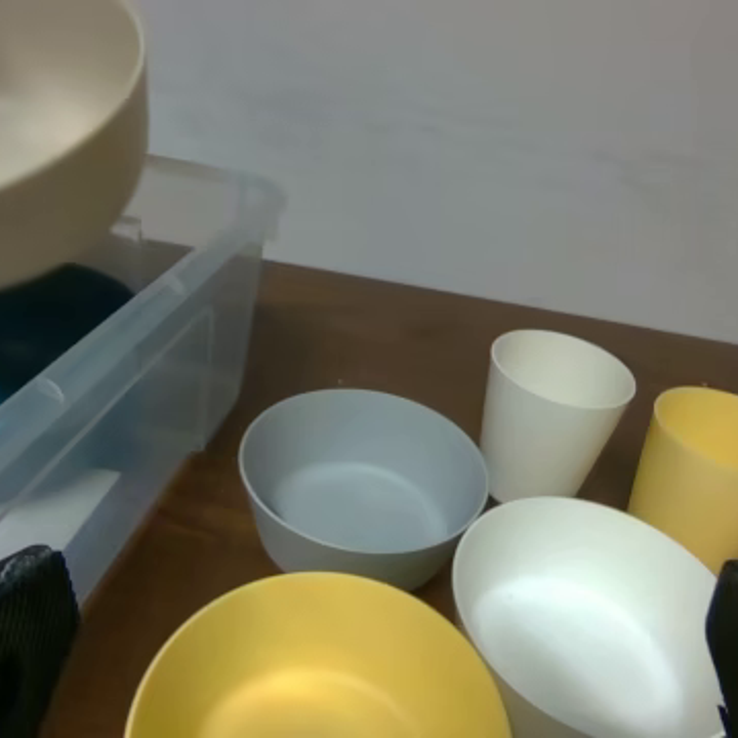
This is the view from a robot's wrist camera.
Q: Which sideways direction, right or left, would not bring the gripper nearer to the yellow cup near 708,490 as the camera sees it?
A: Left.
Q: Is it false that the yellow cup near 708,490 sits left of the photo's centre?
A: Yes.
